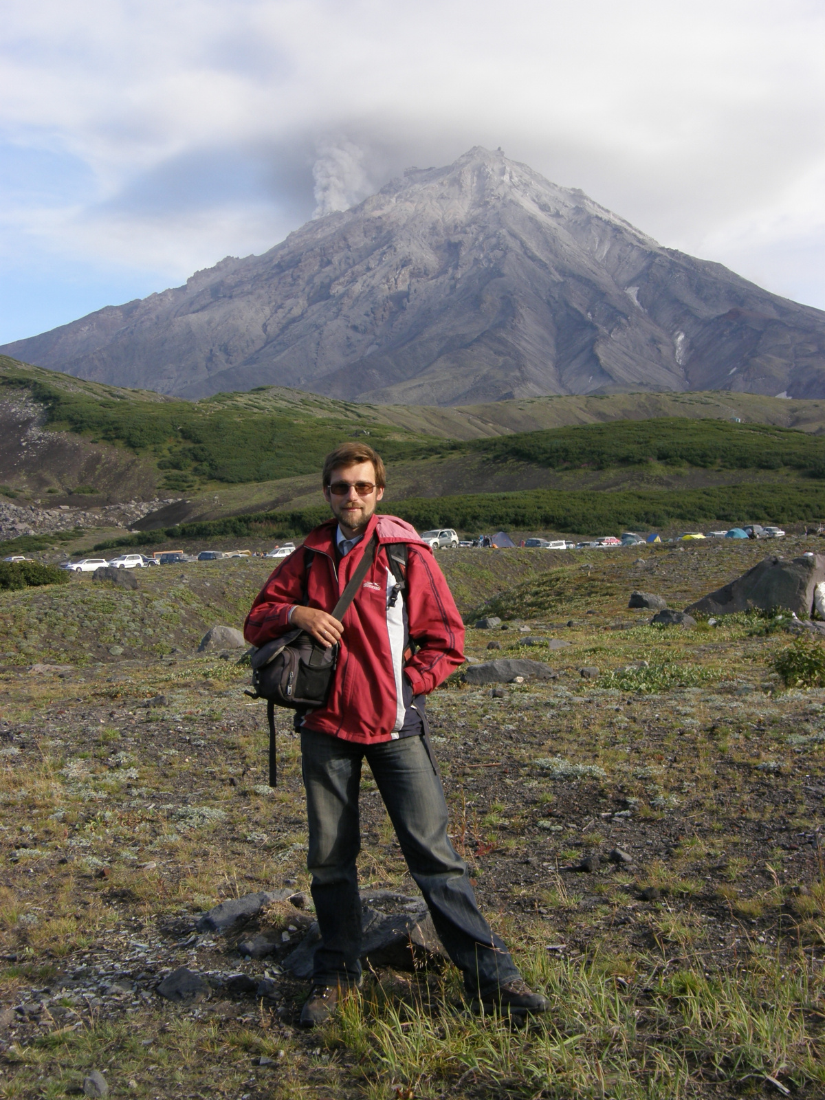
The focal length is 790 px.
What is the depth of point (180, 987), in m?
3.939
